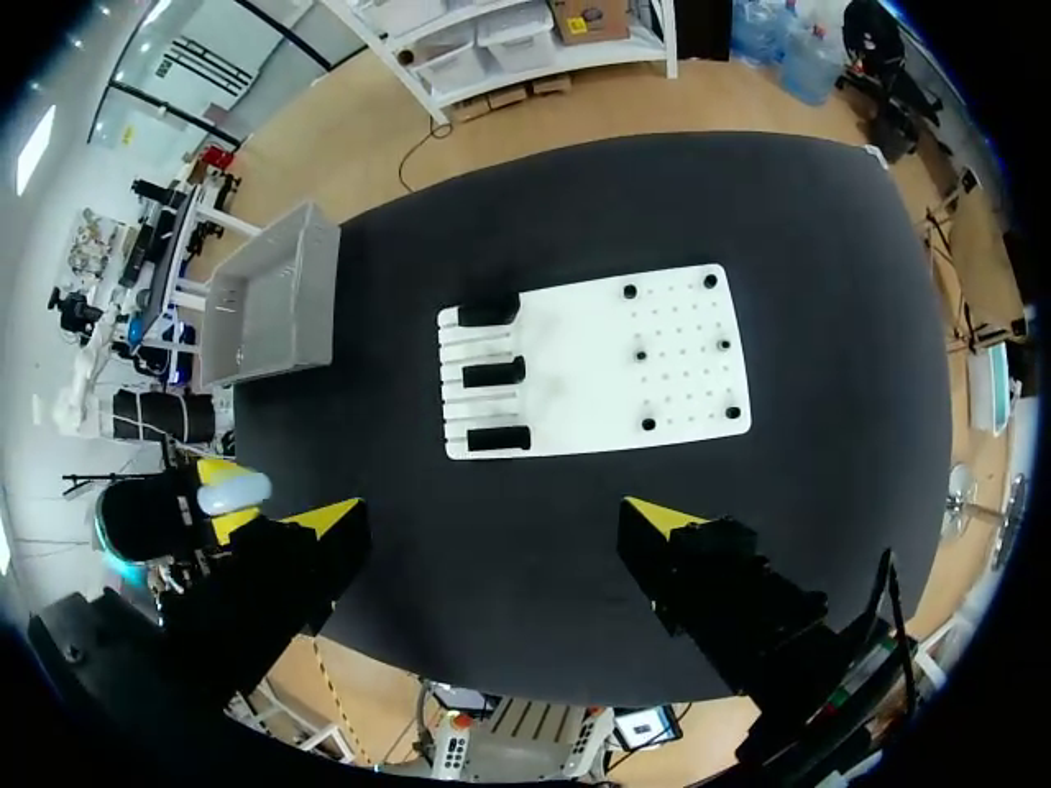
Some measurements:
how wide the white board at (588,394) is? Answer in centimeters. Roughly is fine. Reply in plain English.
The breadth of the white board at (588,394) is about 16 cm.

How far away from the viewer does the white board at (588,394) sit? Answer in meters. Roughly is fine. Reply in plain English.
The white board at (588,394) appears at a camera distance of 0.31 m.

